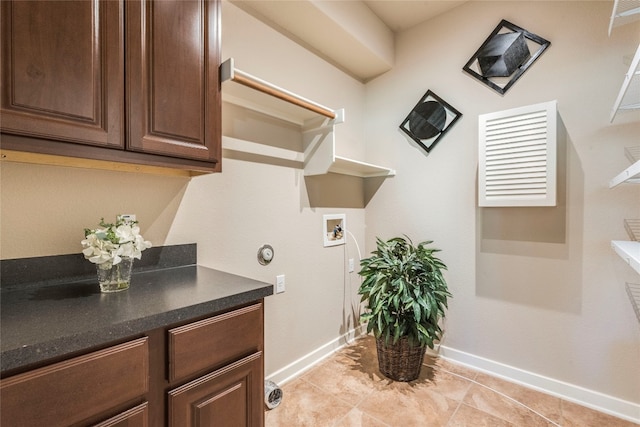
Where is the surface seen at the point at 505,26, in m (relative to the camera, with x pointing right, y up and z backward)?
(1.31, 1.32, -2.03)

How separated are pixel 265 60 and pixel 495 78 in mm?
1627

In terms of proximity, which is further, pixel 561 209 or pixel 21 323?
pixel 561 209

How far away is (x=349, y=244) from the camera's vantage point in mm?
2580

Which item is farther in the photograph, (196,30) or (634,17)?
(634,17)

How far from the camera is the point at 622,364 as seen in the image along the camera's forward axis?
165 centimetres

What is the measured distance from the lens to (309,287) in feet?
7.15

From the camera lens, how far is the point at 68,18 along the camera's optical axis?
0.89 metres

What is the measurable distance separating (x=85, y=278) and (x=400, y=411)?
5.77 ft

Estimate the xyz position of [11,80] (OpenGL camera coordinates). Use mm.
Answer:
(-868, 374, -808)

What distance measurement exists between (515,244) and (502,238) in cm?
9

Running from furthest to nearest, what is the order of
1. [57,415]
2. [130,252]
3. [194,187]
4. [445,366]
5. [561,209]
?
1. [445,366]
2. [561,209]
3. [194,187]
4. [130,252]
5. [57,415]

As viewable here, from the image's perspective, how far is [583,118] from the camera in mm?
1752

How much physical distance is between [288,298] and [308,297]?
203 mm

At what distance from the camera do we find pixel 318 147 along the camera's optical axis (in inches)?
80.3

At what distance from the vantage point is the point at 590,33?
1.73 meters

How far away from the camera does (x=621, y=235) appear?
1651 millimetres

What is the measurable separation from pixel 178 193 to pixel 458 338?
7.34 feet

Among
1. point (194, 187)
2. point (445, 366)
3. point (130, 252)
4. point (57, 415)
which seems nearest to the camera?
point (57, 415)

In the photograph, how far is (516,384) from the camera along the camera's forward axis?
195 centimetres

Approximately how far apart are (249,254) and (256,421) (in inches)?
35.5

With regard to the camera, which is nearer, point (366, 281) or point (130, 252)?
point (130, 252)

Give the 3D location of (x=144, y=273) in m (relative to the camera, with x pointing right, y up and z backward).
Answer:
(-0.80, -0.27, -1.31)
